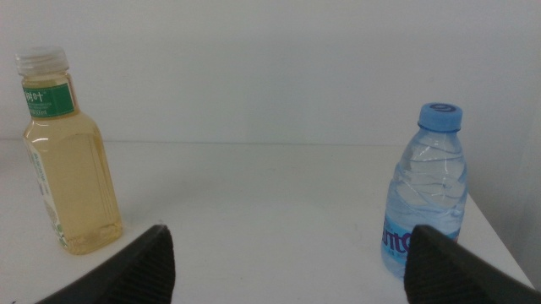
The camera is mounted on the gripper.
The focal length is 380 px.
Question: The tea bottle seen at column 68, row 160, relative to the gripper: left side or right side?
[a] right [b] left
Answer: [b] left

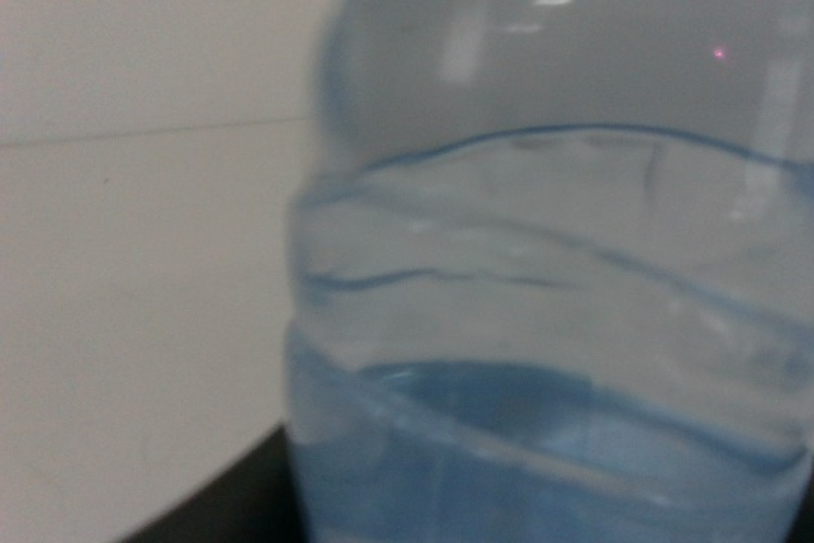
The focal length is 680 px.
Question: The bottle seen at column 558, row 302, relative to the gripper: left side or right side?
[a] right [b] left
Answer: [a] right

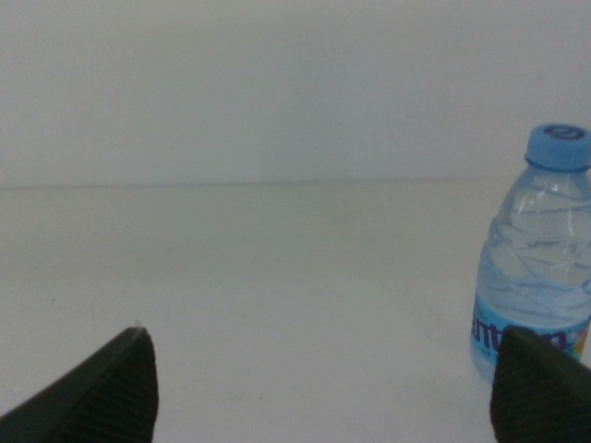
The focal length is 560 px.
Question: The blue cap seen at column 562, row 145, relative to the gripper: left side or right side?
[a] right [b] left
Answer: [a] right

